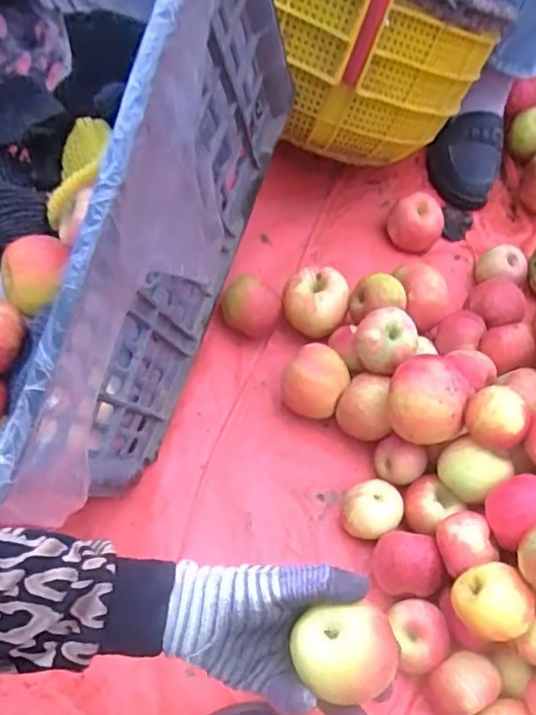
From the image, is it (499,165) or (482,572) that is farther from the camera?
(499,165)

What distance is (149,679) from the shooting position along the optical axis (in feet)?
2.06

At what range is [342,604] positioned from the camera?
0.37m

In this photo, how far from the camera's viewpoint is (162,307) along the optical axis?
0.65m

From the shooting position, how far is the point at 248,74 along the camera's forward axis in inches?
27.05

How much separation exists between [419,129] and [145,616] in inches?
27.05

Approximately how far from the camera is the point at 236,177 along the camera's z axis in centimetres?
74.7

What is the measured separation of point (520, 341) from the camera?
77.6cm

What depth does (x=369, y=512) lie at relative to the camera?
67.5cm

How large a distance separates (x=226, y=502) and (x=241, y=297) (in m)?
0.24

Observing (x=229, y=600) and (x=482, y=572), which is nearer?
(x=229, y=600)

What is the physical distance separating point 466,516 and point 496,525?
0.03 meters

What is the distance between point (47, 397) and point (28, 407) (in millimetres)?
19

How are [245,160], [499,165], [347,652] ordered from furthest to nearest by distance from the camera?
[499,165], [245,160], [347,652]

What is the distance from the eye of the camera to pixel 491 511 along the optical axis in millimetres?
623

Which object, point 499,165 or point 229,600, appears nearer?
point 229,600

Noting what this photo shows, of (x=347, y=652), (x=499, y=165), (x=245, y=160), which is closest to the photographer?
(x=347, y=652)

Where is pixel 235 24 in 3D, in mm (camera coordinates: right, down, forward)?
(-26, -262, 626)

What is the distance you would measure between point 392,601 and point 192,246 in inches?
15.93

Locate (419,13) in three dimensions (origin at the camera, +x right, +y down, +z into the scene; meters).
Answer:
(0.151, -0.322, 0.746)

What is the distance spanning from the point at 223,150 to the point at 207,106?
0.230 feet

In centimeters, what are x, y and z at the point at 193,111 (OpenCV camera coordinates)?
(-5.9, -18.2, 57.8)

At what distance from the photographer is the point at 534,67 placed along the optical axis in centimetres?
93.4
